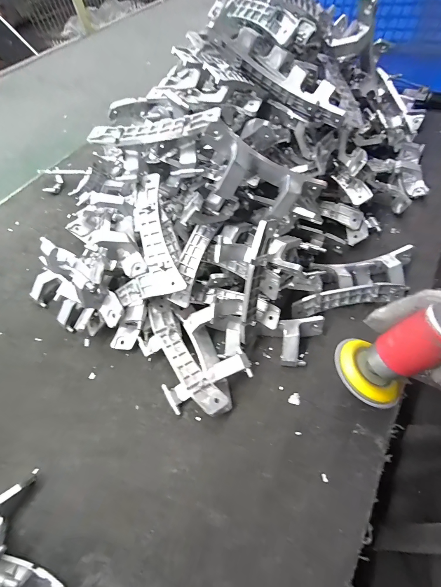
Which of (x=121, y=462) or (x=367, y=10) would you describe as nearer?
(x=121, y=462)

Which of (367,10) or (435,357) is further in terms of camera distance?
(367,10)

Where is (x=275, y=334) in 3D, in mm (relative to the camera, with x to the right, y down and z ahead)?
(74, 55, 364)

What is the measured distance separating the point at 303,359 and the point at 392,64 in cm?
100.6

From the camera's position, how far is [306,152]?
388mm

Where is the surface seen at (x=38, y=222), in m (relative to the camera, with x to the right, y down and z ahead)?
(-0.366, -0.142, 0.543)

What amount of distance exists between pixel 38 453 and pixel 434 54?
1322 millimetres

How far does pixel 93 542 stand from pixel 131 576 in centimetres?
4.9

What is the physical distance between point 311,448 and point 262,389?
0.259ft

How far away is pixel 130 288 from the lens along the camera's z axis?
34.0cm

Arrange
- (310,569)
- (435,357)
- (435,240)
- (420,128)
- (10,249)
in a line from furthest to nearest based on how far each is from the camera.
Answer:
(420,128) → (10,249) → (435,240) → (310,569) → (435,357)

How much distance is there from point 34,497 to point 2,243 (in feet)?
1.451

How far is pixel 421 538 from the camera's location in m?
0.276

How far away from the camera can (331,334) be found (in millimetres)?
367

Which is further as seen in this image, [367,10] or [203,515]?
[367,10]

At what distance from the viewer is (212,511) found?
273 mm

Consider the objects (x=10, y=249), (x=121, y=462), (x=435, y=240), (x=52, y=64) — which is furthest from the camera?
(x=52, y=64)

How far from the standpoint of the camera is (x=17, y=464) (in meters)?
0.310

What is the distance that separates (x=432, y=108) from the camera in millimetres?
642

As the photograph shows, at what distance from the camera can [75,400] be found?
0.345 m

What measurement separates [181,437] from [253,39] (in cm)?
47.4

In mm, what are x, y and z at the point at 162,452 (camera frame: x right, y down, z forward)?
(-65, 181, 306)

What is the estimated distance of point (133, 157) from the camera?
32.6 centimetres
